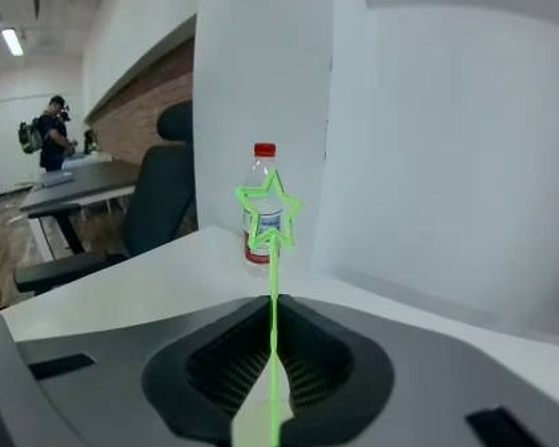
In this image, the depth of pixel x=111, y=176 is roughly 101.1 cm.
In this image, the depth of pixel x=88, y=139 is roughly 248.1 cm.
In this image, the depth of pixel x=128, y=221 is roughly 79.0 cm.
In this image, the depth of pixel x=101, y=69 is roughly 119.4 cm.
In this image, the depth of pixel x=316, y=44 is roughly 23.1 cm.
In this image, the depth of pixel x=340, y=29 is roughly 21.8 cm.
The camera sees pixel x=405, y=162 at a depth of 37.2 cm.
